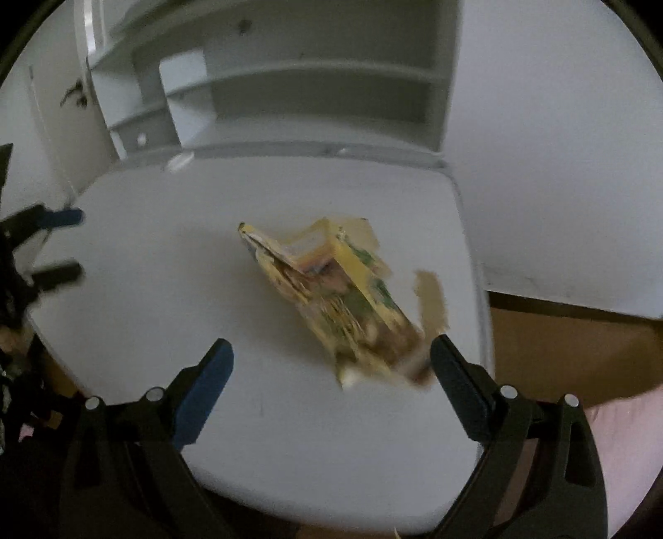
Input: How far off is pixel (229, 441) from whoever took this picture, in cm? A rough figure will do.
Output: Around 13 cm.
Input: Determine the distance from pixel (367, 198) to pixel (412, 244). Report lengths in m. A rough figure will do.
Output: ~0.08 m
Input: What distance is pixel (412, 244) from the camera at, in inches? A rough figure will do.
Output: Approximately 9 in.
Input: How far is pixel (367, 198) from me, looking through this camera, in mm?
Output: Somewhere near 271 mm.
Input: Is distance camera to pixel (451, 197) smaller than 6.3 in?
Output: nope
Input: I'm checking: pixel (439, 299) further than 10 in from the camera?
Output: nope
